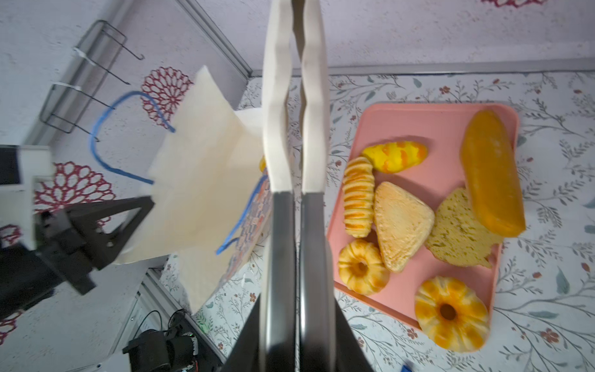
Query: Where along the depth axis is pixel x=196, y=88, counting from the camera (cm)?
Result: Pixel x=196, y=88 sits about 30.1 cm away.
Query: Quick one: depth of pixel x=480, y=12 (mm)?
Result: That's 374 mm.
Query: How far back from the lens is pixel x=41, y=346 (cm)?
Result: The depth is 56.6 cm.
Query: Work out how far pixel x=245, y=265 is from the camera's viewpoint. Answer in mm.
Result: About 547 mm.
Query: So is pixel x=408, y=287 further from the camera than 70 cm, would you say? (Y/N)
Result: N
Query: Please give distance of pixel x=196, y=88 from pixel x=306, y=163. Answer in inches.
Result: Roughly 11.7 in.
